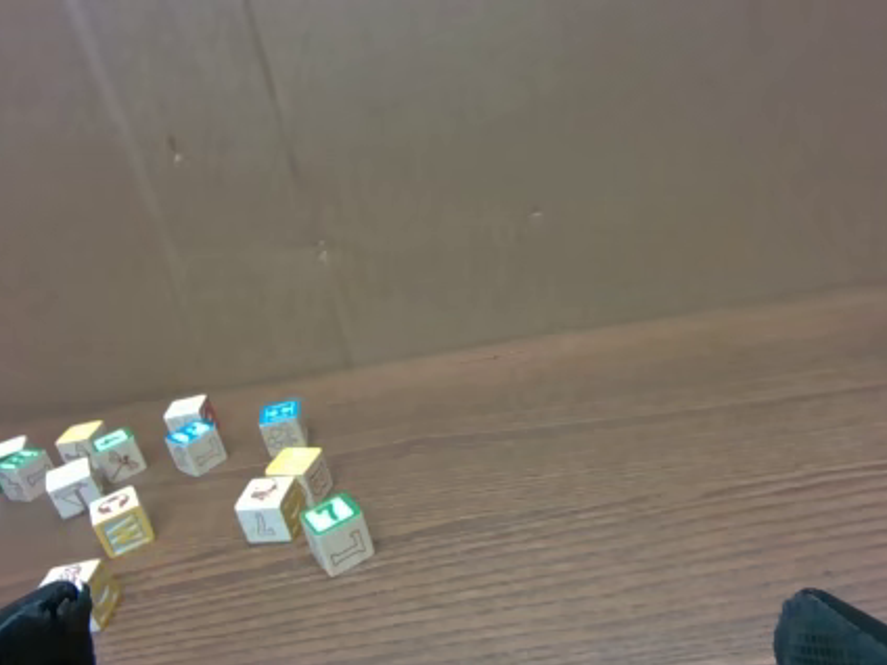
[request] Suppose a robot labels objects in order along a horizontal pass, and the teal-sided cube at (331, 521) gets an earlier label than the white cube at (72, 479). Did it start at the right or left?
[reply] right
[request] Which side of the white cube at (72, 479), right or left as the camera sees it, would you poke so that it slides farther from the pale wooden cube at (273, 502)?
[reply] right
[request] Scanning sideways across the image, starting from which edge, left or right, would the pale wooden cube at (273, 502) turn up later?
[reply] right
